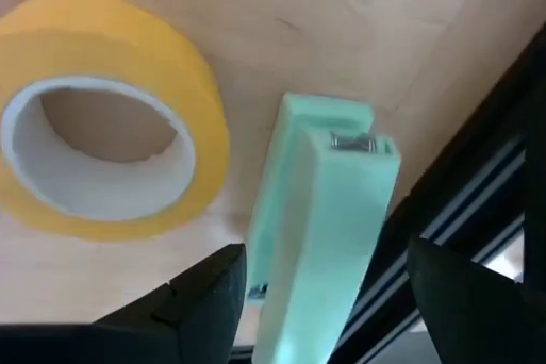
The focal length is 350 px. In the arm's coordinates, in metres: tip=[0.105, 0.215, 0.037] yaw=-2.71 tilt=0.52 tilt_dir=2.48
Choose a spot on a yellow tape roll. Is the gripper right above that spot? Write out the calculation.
Yellow tape roll: pixel (90, 118)
Spot straight below the gripper: (326, 251)
Gap right in the picture ≈ -0.063 m
Gap up in the picture ≈ 0.032 m
Picture right, in the arm's axes = (cos(yaw), sin(yaw)) = (cos(-2.71), sin(-2.71)) = (-0.908, -0.418)
Picture up, in the arm's axes = (-sin(yaw), cos(yaw)) = (0.418, -0.908)
Move = gap right × picture right + gap up × picture up = -0.063 × (-0.908, -0.418) + 0.032 × (0.418, -0.908) = (0.071, -0.003) m
Goal = tip + move = (0.105, 0.215) + (0.071, -0.003) = (0.176, 0.212) m
Length of the move = √(0.071² + (-0.003)²) = 0.071 m
Lined up (within 0.02 m)? 0.071 ≥ 0.02, so no
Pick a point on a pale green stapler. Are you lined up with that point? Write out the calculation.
Pale green stapler: pixel (318, 228)
Spot straight below the gripper: (326, 251)
Gap right in the picture ≈ -0.003 m
Gap up in the picture ≈ 0.010 m
Picture right, in the arm's axes = (cos(yaw), sin(yaw)) = (cos(-2.71), sin(-2.71)) = (-0.908, -0.418)
Picture up, in the arm's axes = (-sin(yaw), cos(yaw)) = (0.418, -0.908)
Move = gap right × picture right + gap up × picture up = -0.003 × (-0.908, -0.418) + 0.010 × (0.418, -0.908) = (0.007, -0.008) m
Goal = tip + move = (0.105, 0.215) + (0.007, -0.008) = (0.112, 0.207) m
Length of the move = √(0.007² + (-0.008)²) = 0.011 m
Lined up (within 0.02 m)? 0.011 < 0.02, so yes
